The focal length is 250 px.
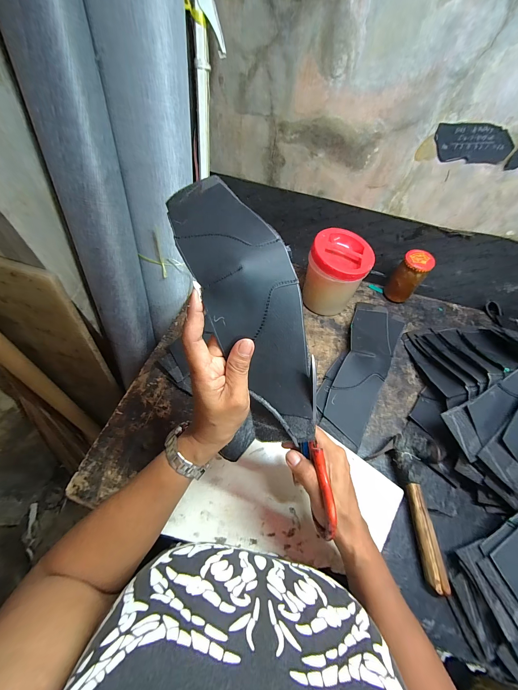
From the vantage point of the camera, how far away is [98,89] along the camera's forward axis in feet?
1.142

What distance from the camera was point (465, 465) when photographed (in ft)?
1.263

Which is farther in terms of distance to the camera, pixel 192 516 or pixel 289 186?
pixel 289 186

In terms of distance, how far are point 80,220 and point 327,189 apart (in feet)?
1.600

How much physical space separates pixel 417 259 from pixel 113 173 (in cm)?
59.2

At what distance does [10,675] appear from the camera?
0.154 m

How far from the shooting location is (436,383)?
1.534 feet

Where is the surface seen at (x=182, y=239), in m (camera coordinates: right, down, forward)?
(-0.072, -0.099, 0.238)

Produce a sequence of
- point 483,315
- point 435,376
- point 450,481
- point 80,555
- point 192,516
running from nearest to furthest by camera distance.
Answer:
point 80,555, point 192,516, point 450,481, point 435,376, point 483,315

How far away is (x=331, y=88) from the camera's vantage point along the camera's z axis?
0.435m

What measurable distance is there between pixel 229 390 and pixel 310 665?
0.199m

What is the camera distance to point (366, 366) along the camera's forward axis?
0.477 m

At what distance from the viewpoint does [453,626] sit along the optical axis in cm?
31.8

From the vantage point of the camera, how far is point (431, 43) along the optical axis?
14.34 inches

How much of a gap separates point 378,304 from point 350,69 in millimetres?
428

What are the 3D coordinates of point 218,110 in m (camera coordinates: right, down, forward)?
(-0.081, -0.475, 0.512)

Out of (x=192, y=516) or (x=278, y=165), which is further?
(x=278, y=165)

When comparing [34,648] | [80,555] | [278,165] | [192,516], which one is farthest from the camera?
[278,165]

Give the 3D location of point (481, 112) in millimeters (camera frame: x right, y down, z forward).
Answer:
(351, -366, 399)

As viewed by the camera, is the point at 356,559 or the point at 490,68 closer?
the point at 356,559

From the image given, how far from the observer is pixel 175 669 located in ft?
0.500

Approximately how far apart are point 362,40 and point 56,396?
1055mm

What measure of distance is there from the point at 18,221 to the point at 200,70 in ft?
1.239
